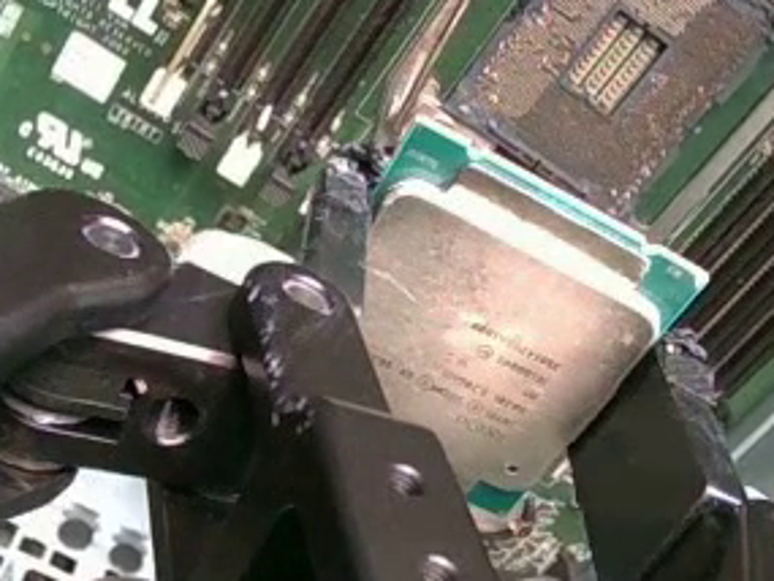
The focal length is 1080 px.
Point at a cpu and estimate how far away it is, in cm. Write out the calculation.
Position in the image: (511, 332)
Opposite edges: (366, 252), (608, 398)
Size in the image = √((608 - 366)² + (398 - 252)²) = 283 px
Real size ≈ 4.0 cm
Distance = focal length · real size / size in the image = 1080 · 4.0 / 283 = 15.3 cm
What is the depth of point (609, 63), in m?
0.235
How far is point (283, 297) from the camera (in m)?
0.112
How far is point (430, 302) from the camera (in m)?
0.146
